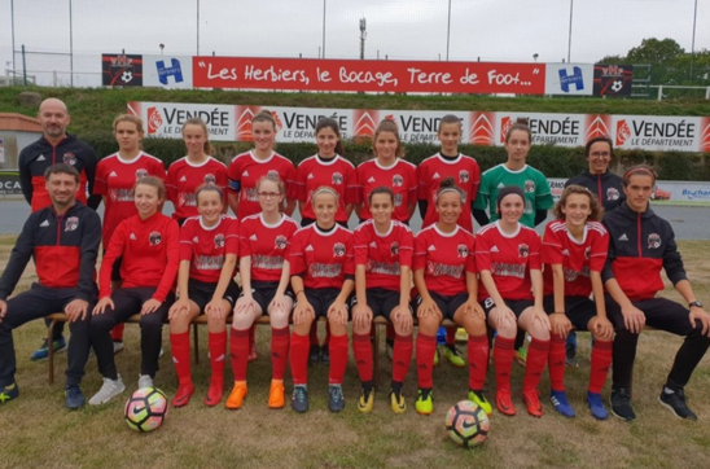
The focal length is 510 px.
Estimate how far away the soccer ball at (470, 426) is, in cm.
291.8
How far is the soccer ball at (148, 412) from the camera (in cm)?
301.8
